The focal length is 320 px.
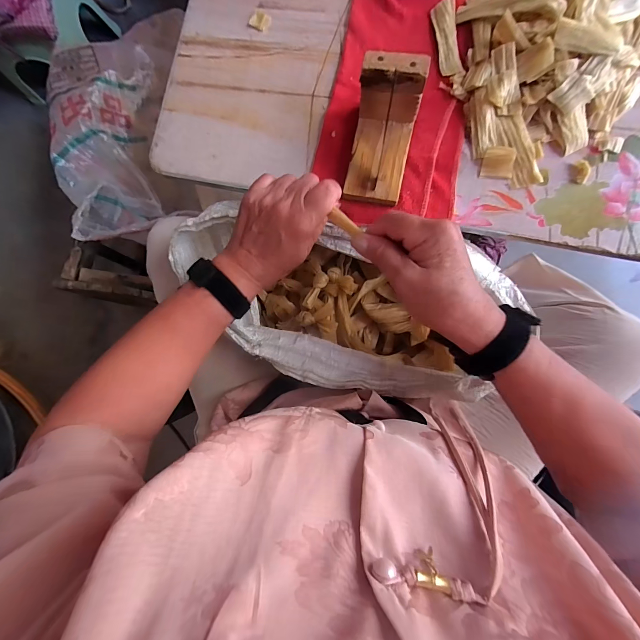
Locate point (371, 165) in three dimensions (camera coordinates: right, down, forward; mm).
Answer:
(56, -168, 344)

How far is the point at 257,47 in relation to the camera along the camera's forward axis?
390 mm

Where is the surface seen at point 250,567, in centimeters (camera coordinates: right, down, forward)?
(-3.3, 12.0, 15.3)

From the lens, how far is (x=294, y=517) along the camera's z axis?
0.583 ft

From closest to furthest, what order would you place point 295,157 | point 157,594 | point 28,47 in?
1. point 157,594
2. point 295,157
3. point 28,47

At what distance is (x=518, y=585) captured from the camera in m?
0.167

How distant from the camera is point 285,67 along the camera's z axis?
383 mm

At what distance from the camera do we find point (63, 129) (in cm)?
48.4

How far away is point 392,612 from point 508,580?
0.074 metres

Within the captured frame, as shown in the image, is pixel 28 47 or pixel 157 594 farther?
pixel 28 47

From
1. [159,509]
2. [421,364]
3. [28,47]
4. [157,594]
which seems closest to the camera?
[157,594]

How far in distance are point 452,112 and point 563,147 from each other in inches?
4.75

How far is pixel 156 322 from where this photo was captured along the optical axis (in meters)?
0.282

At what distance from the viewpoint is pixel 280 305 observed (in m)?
0.434

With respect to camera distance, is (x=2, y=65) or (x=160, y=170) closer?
(x=160, y=170)

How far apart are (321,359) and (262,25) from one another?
1.357 feet

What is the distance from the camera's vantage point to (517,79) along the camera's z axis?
0.325m

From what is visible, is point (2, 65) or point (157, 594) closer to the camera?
point (157, 594)

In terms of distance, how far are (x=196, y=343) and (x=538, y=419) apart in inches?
11.83

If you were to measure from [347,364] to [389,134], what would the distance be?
25.7 cm

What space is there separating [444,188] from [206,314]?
28.7cm

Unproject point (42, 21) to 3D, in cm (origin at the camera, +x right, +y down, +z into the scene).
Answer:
(-64.7, -69.6, 73.5)

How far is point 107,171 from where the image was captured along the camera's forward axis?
1.661ft
